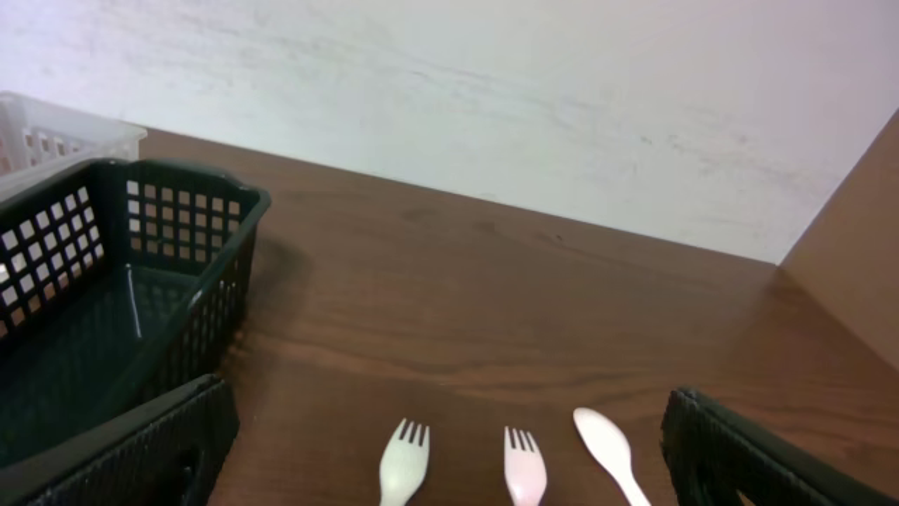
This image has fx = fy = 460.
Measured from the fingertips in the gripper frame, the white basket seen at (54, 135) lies 0.313 m to the left, 0.006 m up and 0.290 m forward.
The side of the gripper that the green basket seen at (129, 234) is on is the left.
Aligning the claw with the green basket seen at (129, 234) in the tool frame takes 0.239 m to the left and 0.058 m down.
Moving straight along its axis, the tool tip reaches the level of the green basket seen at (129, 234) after 0.241 m.
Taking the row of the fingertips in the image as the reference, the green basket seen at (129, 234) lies above it.
